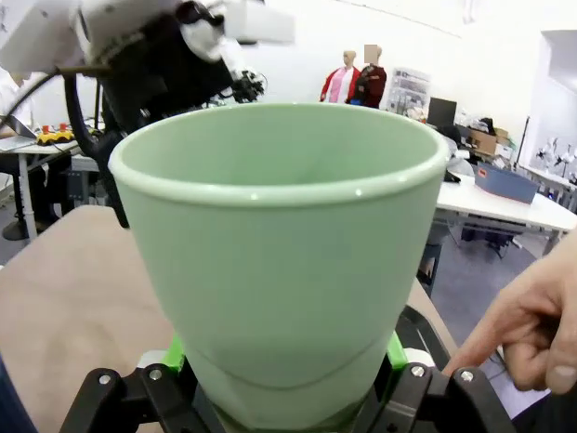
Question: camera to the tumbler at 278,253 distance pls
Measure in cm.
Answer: About 5.4 centimetres.

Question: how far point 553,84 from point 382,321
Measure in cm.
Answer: About 575.4 centimetres.

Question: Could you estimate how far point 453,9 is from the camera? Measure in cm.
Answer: About 378.7 centimetres.

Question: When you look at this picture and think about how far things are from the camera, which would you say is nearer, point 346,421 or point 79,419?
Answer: Point 79,419.

